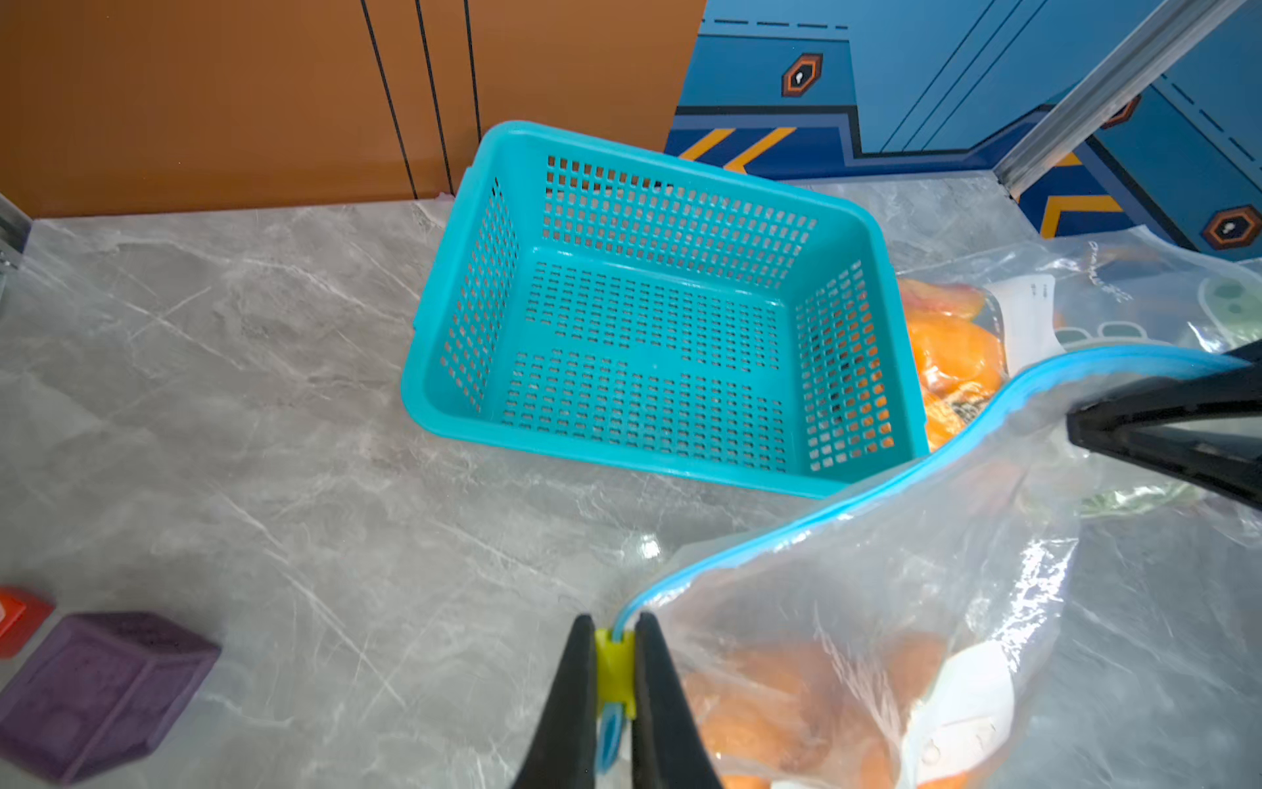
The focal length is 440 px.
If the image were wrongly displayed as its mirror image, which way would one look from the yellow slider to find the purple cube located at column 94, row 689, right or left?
Right.
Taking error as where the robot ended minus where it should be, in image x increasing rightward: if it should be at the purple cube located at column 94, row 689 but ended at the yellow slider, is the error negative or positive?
Positive.
